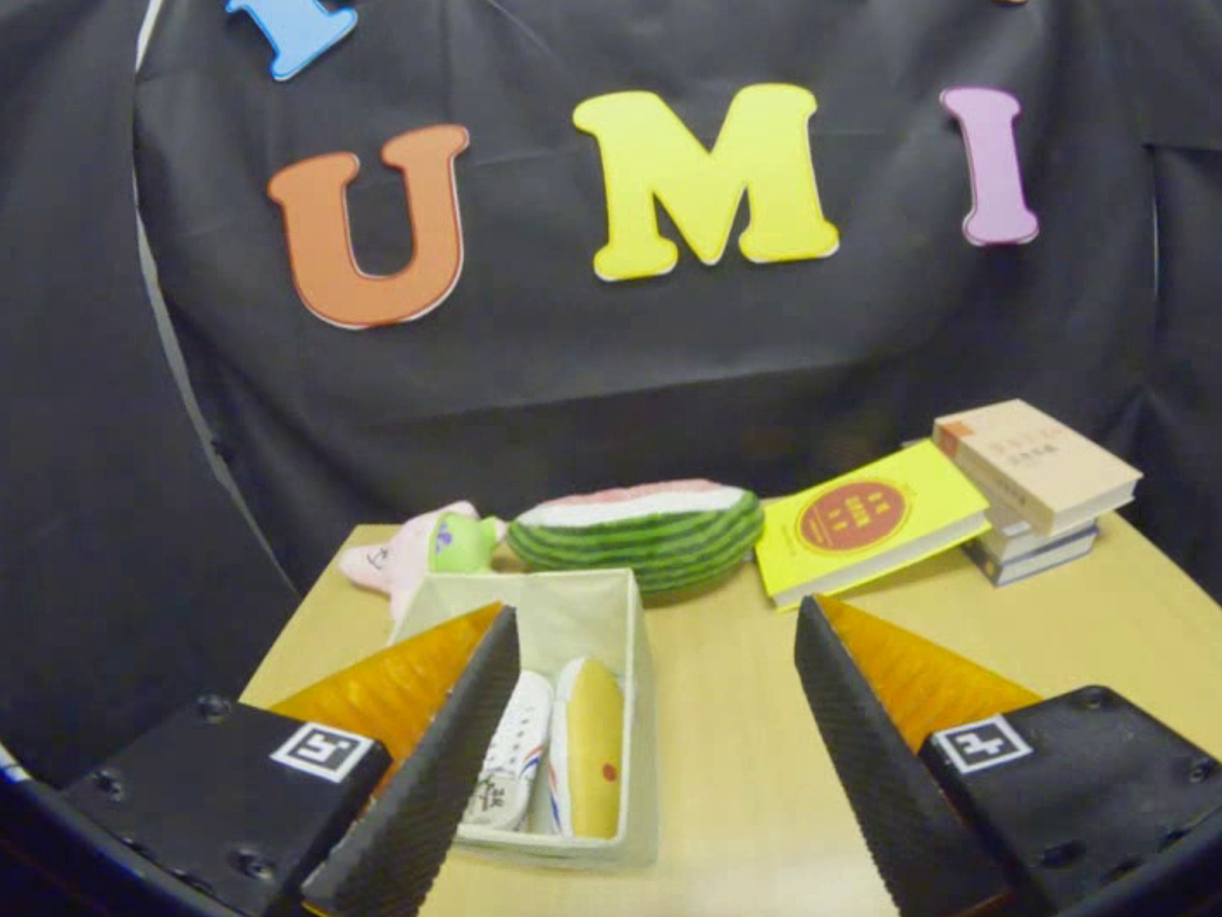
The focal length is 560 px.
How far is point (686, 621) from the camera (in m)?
0.575
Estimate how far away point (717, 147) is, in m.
0.703
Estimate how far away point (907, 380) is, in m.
0.817
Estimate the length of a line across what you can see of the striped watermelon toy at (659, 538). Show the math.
Real size ≈ 27.6 cm
Edges: (522, 560), (763, 523)
Size in the image = √((763 - 522)² + (560 - 523)²) = 244 px
